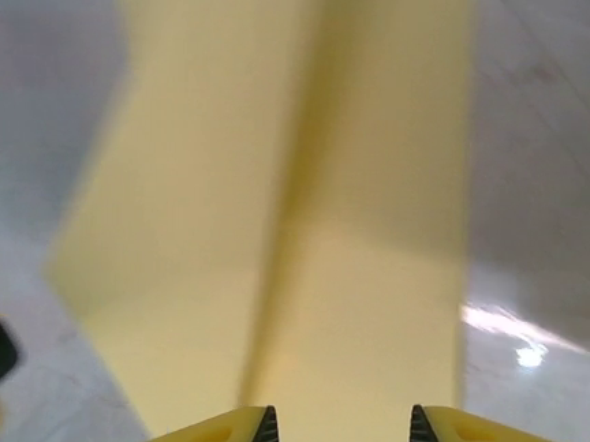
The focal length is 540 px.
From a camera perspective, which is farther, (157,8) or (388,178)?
(157,8)

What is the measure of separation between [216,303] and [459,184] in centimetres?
9.0

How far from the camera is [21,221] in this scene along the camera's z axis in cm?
23.6

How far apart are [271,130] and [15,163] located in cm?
13.9

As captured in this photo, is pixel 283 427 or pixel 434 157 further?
pixel 283 427

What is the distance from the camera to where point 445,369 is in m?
0.12

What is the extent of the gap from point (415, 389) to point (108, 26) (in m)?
0.13

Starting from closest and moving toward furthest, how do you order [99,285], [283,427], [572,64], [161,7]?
[572,64]
[161,7]
[283,427]
[99,285]

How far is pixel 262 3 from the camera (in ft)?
0.40

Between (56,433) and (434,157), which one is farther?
(56,433)

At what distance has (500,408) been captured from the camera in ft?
0.37

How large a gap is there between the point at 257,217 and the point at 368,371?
50 millimetres

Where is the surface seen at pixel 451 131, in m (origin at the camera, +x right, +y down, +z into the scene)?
(0.031, -0.017, 0.103)

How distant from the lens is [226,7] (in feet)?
0.42

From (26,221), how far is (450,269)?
0.19 metres

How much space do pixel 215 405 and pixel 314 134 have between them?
10.9cm

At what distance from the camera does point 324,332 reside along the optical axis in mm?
141

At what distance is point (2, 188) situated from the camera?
238 millimetres

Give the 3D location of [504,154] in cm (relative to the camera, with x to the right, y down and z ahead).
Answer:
(3.9, -1.2, 9.8)

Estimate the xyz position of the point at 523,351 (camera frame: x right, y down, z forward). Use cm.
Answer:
(4.7, 2.7, 10.7)

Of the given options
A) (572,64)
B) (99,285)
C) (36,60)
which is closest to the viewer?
(572,64)

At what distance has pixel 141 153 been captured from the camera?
0.17 meters

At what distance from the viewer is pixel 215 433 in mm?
80
